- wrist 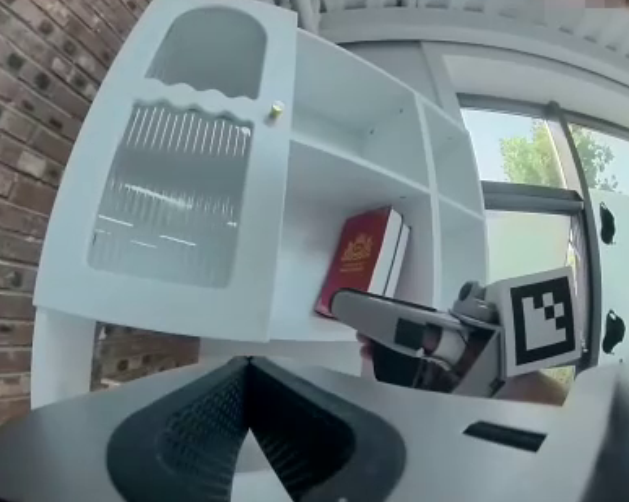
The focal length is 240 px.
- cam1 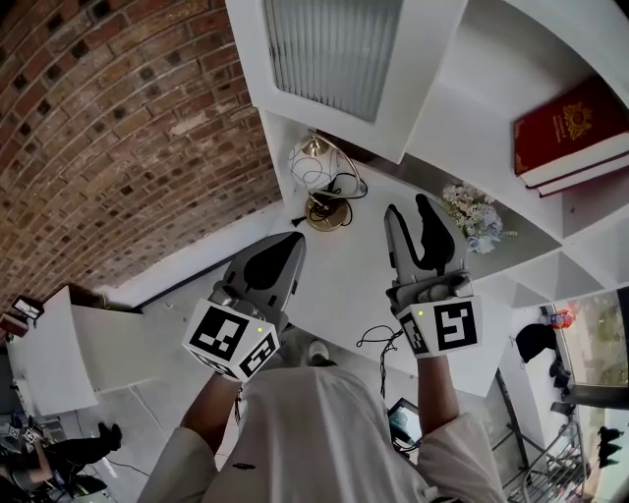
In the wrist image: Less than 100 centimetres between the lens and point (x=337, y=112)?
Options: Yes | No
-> Yes
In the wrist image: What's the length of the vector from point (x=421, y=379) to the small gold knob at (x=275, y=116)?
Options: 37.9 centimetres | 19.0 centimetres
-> 37.9 centimetres
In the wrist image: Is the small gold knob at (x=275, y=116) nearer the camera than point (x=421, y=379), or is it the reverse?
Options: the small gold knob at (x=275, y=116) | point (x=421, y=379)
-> point (x=421, y=379)
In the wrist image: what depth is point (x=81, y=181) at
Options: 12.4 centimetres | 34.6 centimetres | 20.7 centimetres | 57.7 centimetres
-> 20.7 centimetres
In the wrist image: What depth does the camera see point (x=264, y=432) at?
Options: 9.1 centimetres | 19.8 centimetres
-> 9.1 centimetres
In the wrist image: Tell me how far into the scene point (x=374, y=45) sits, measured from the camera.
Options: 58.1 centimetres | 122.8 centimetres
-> 122.8 centimetres
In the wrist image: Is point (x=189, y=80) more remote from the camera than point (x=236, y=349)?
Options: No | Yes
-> No
